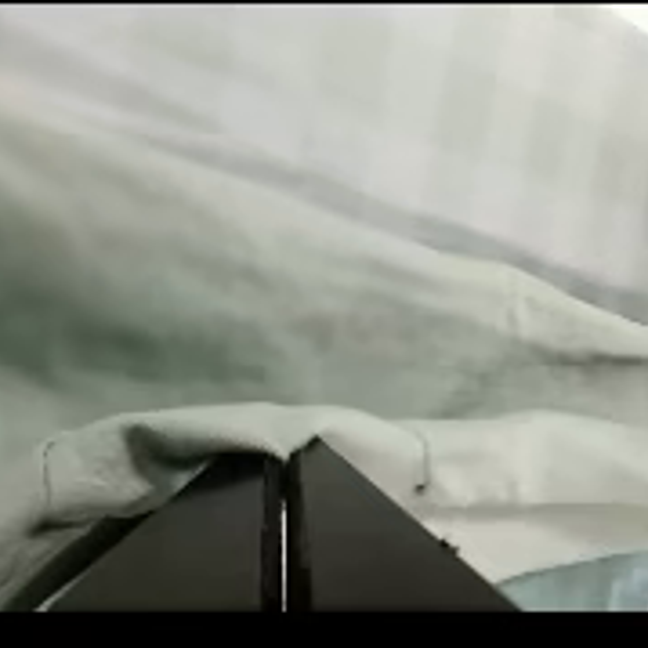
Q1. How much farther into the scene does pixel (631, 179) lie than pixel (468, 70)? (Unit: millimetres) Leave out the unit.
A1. 138

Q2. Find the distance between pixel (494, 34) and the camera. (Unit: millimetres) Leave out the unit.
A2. 379

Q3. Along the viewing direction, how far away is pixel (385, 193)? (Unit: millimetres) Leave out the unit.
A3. 349

